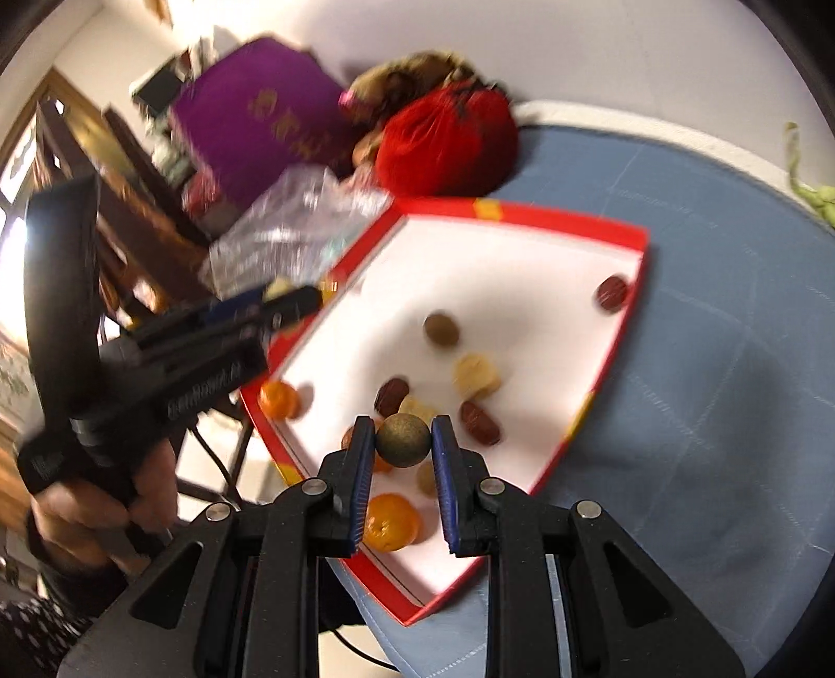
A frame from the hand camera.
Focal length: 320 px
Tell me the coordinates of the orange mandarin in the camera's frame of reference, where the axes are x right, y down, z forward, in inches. (-0.2, 3.6, 5.6)
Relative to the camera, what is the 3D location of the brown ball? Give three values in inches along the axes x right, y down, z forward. (1.0, -0.3, 7.9)
